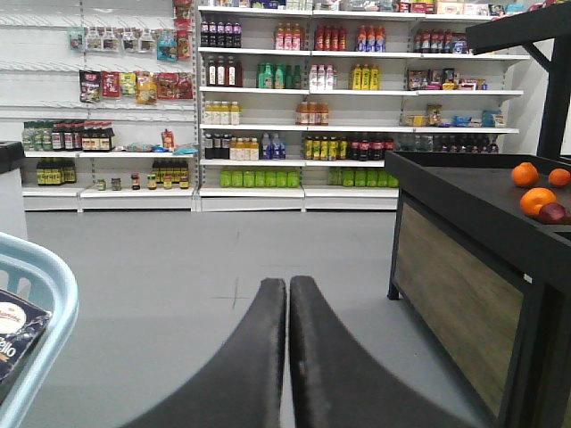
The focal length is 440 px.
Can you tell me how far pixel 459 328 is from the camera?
4.881 feet

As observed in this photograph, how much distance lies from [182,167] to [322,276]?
72.48 inches

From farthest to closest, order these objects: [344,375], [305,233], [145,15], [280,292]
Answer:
[145,15]
[305,233]
[280,292]
[344,375]

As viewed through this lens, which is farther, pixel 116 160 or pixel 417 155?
pixel 116 160

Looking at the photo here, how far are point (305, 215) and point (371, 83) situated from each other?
1216 millimetres

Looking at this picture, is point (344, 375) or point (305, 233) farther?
point (305, 233)

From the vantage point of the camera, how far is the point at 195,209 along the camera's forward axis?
3.644 meters

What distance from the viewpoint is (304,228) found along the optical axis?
3274mm

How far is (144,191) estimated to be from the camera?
3.659 m

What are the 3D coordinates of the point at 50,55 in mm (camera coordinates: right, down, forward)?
(-1901, -1177, 3638)

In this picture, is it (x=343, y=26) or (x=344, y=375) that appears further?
(x=343, y=26)

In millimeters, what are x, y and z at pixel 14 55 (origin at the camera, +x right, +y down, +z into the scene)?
(-2181, -1171, 3618)

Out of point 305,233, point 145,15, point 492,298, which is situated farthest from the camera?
point 145,15

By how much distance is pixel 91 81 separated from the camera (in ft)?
12.027

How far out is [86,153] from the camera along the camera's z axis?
351.0cm

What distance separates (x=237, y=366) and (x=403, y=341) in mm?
1927

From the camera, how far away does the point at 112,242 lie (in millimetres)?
2925

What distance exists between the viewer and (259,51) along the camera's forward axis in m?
3.507

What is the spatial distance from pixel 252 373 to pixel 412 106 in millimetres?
4035

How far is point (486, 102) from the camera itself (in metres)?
3.877

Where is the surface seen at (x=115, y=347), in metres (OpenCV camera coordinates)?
(-0.673, 0.592, 1.782)

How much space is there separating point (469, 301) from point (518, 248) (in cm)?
44.7

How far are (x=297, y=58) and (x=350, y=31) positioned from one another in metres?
0.476
